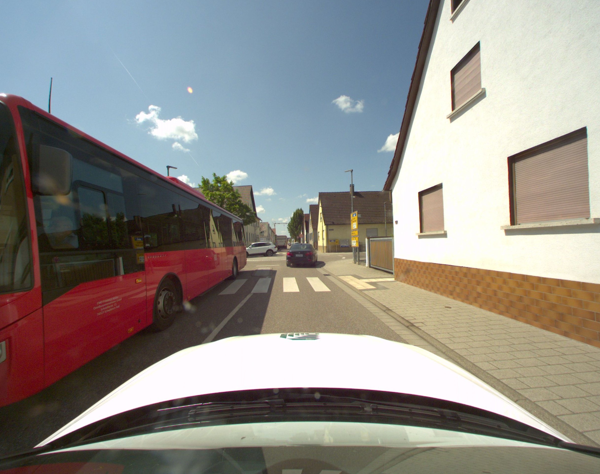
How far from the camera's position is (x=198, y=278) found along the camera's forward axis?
598 centimetres

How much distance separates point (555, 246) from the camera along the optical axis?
361 cm

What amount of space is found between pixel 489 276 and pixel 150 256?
624 cm

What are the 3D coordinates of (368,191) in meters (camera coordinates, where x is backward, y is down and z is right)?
(-37.20, -6.90, 10.54)

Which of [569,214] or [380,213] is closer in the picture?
[569,214]

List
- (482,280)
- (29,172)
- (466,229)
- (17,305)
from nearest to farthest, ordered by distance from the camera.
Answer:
(17,305), (29,172), (482,280), (466,229)

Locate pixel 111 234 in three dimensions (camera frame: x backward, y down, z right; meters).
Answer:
(-3.04, -0.03, -2.42)

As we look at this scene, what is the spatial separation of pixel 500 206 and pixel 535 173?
719 millimetres

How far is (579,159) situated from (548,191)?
55cm

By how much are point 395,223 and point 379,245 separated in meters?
3.39

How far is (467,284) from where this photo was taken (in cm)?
531

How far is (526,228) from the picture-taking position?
403 cm

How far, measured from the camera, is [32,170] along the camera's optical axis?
2141mm

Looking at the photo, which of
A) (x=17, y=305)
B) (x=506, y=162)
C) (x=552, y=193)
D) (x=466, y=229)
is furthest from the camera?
(x=466, y=229)

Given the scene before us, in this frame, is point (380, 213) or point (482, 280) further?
point (380, 213)

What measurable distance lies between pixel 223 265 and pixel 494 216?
7615 mm

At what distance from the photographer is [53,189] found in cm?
224

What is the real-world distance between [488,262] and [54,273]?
21.5 feet

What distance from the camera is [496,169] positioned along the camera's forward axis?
457 centimetres

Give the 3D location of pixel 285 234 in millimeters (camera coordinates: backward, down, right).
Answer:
(-60181, -459, -3727)

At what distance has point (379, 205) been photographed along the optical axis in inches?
1392

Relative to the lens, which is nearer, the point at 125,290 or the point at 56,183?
the point at 56,183

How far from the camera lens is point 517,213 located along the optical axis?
4256mm
